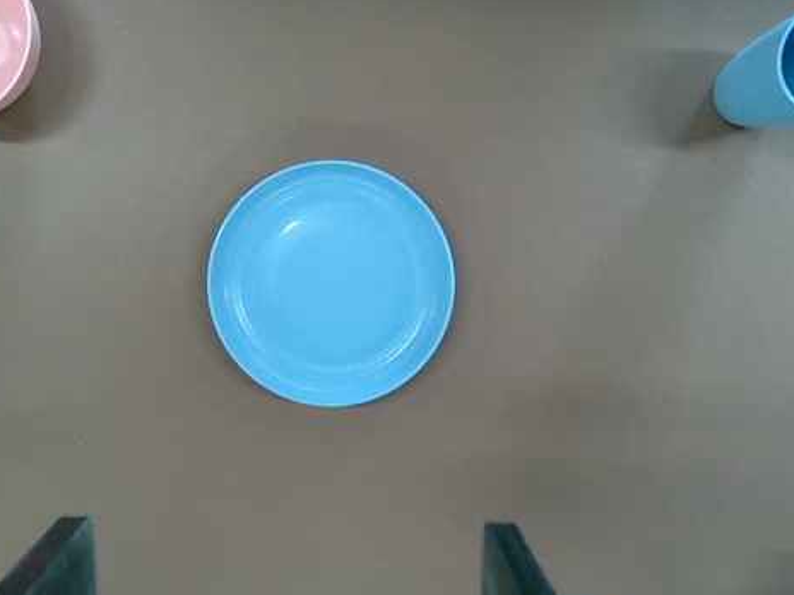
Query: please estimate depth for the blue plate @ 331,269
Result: 21.8 in
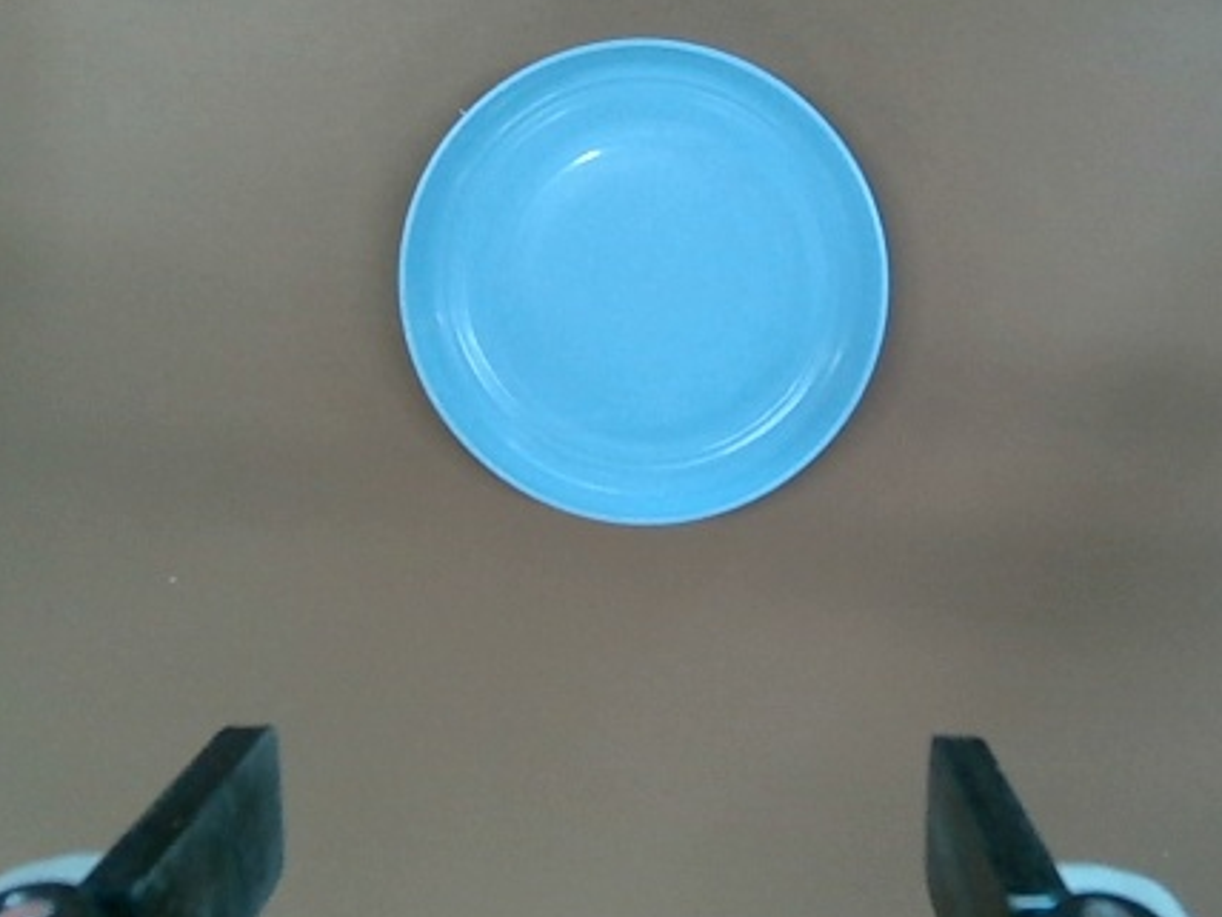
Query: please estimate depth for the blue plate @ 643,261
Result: 18.5 in
